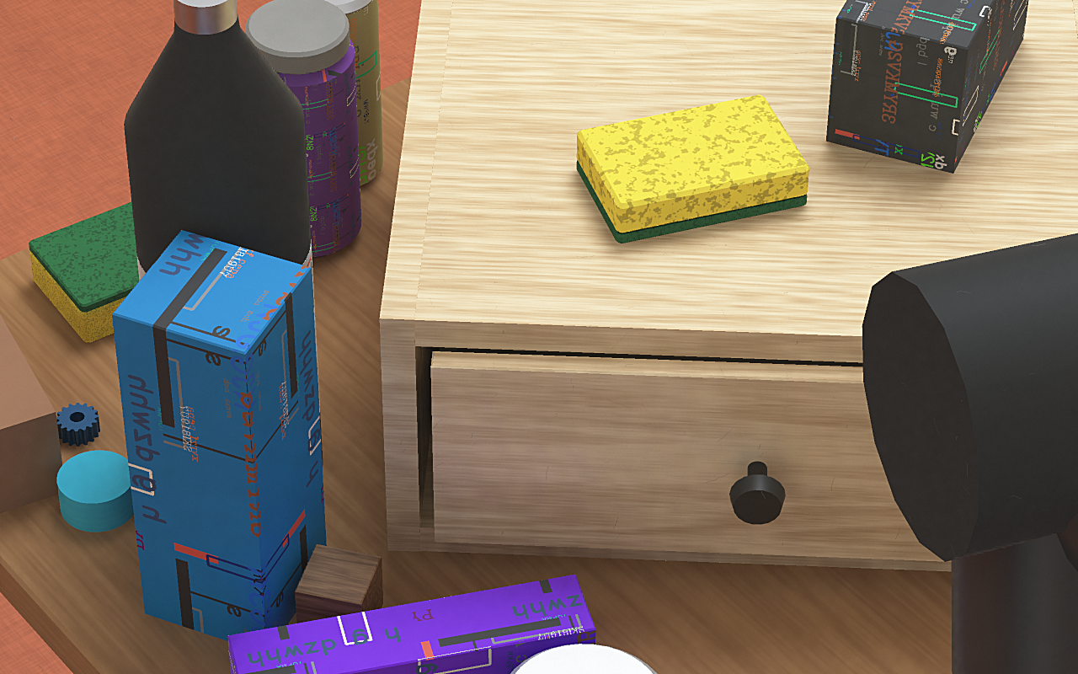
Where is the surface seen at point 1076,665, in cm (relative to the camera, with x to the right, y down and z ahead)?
(20.0, 12.2, 117.4)

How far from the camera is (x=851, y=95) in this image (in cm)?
162.7

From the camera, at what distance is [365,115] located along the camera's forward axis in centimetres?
184.2

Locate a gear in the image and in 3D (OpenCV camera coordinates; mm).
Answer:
[77, 424], at (-249, 47, 1704)

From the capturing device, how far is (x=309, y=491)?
62.40 inches

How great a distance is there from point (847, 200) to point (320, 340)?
0.330 metres

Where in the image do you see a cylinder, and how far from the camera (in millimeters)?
(95,491), 1651 millimeters

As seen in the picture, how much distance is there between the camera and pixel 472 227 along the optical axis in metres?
1.598

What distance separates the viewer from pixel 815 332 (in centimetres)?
153.9

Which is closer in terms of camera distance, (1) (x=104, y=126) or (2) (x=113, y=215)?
(2) (x=113, y=215)

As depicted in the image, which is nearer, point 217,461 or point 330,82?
point 217,461

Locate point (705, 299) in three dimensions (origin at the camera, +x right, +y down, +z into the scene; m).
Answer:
(0.082, -0.018, 1.557)

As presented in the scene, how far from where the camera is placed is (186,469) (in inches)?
60.14

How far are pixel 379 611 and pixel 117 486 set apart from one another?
17.4cm

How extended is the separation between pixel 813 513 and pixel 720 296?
0.418 feet

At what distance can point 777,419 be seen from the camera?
1.559 metres

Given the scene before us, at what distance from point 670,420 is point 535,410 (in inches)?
2.65

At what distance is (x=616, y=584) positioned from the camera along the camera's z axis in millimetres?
1631

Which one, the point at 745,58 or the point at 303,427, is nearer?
the point at 303,427
